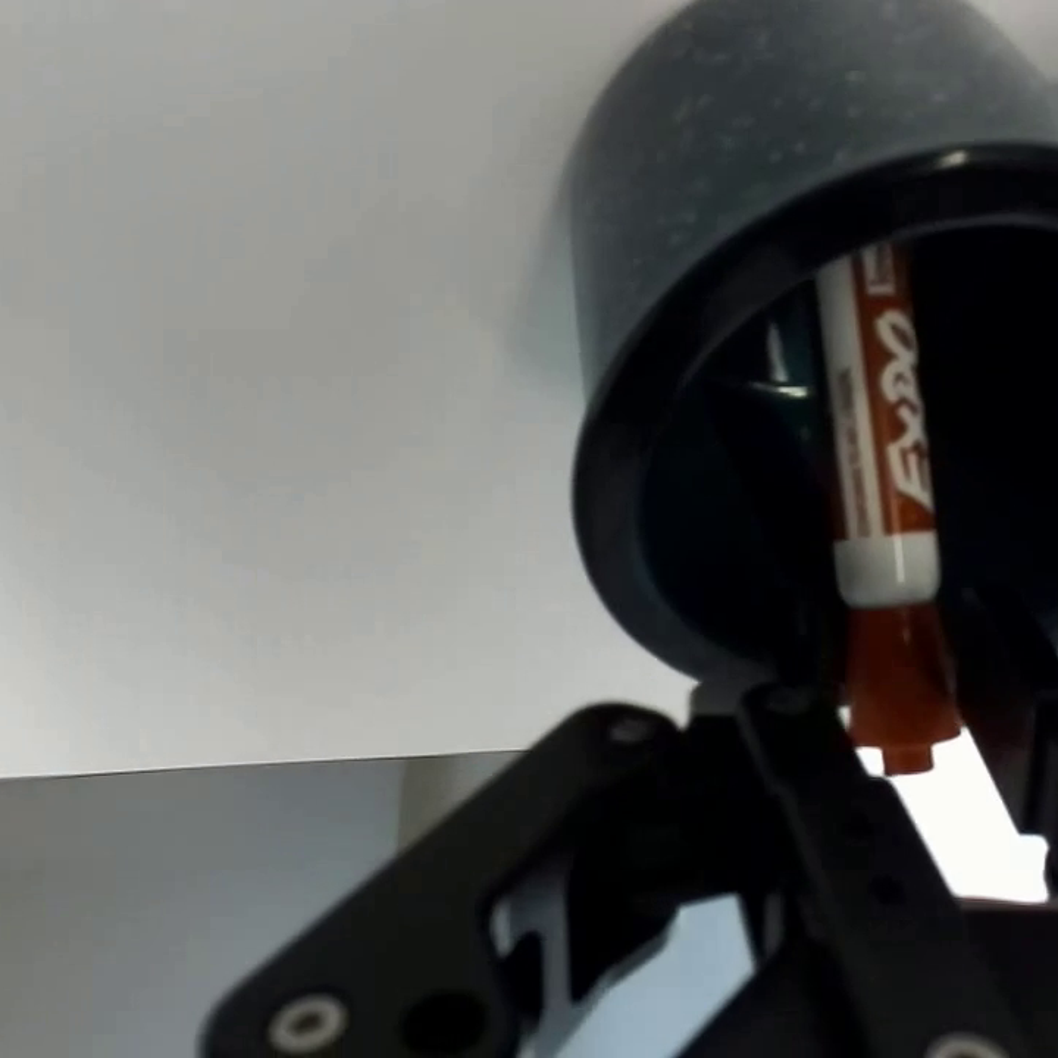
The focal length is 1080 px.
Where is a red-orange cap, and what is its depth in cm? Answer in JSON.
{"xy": [898, 670], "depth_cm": 16.8}
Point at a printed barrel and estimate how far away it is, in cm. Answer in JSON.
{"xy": [873, 397], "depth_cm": 16.2}
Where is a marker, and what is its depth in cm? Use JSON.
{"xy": [886, 500], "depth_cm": 16.4}
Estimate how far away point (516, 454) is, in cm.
24.6
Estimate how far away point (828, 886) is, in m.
0.088
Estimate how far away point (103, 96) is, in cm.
18.2
